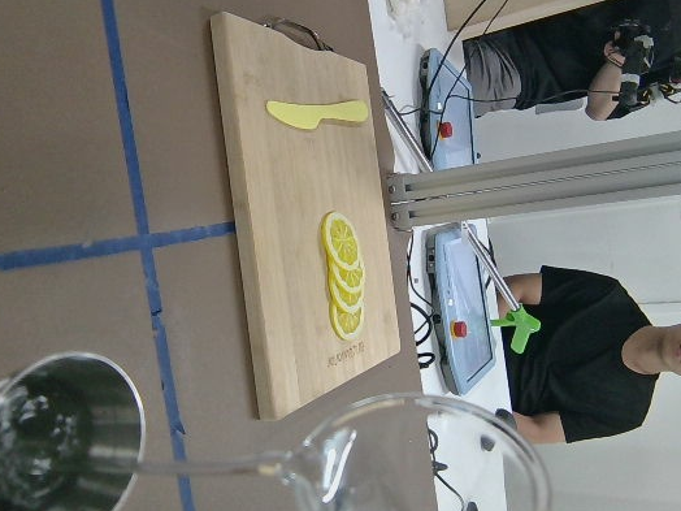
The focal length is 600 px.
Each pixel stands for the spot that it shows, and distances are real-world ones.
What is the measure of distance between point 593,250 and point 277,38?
7.237 ft

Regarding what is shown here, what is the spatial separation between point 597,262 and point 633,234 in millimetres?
177

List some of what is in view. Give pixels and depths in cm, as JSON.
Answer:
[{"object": "jigger", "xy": [51, 454], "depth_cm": 17.2}]

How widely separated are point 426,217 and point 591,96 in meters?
1.011

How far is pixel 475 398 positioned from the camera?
1.213m

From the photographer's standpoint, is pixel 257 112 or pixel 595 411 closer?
pixel 257 112

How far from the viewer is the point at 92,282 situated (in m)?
0.374

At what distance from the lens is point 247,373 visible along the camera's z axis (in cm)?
48.8

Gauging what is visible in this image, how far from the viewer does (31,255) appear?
0.342 metres

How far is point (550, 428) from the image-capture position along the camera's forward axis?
5.528 ft

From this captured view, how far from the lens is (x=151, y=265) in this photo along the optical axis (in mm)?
414

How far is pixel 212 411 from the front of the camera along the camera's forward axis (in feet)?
1.484

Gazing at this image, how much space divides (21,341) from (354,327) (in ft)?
1.052

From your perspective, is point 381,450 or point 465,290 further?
point 465,290

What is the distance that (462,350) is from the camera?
109.3 cm

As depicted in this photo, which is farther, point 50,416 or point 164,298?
point 164,298

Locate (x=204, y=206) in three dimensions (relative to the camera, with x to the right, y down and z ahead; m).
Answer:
(-0.104, -0.038, 0.462)

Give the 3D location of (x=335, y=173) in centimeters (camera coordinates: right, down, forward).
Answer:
(-0.4, -8.1, 59.5)
